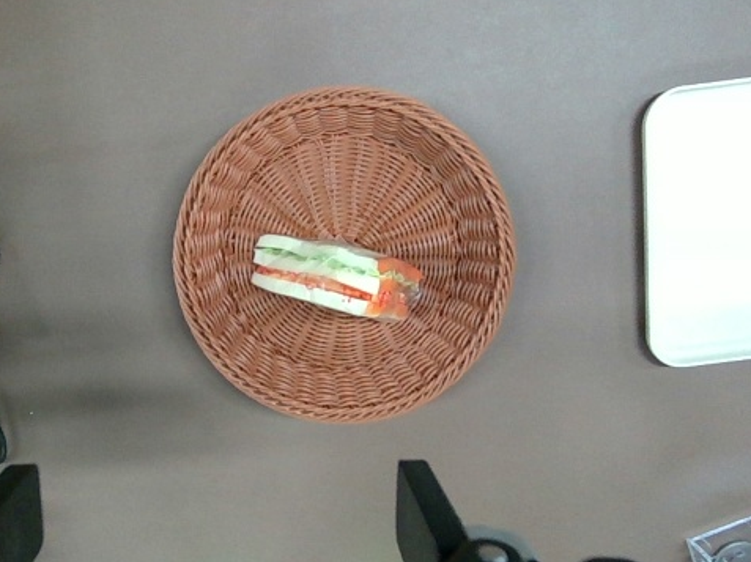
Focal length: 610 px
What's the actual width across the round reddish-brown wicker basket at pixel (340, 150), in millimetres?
~296 mm
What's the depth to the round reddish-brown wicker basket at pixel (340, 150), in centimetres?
~55.1 cm
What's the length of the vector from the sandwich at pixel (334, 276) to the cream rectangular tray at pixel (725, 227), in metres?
~0.386 m
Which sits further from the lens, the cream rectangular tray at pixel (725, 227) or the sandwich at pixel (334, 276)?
The cream rectangular tray
